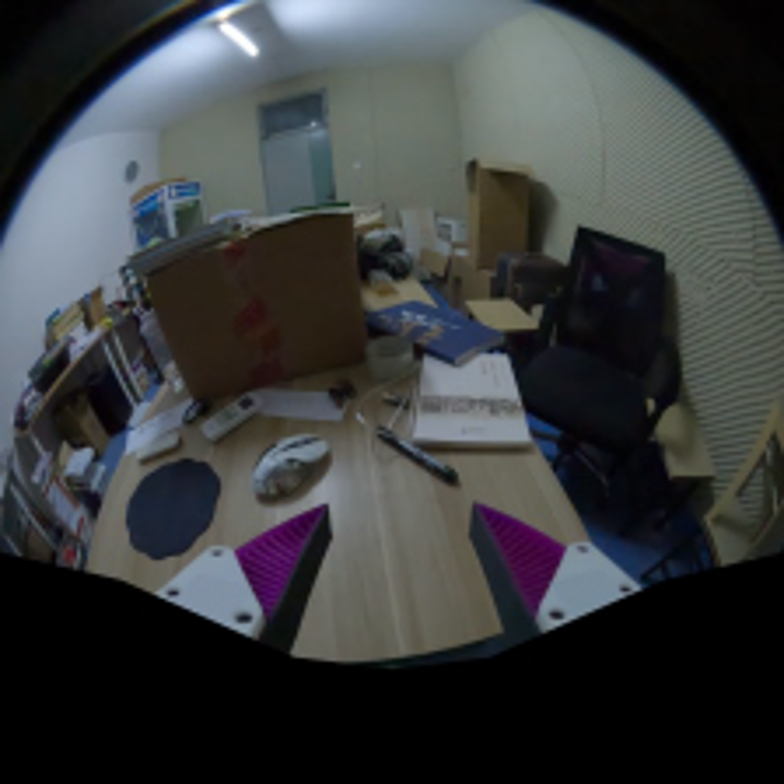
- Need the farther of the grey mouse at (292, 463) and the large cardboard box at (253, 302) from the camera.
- The large cardboard box is the more distant one.
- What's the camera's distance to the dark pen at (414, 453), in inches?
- Around 16 inches.
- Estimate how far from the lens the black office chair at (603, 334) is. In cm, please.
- 105 centimeters.
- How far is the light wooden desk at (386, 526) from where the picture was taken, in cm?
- About 34 centimeters from the camera.
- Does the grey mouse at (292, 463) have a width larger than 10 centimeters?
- no
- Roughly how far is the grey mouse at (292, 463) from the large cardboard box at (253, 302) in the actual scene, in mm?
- 305 millimeters
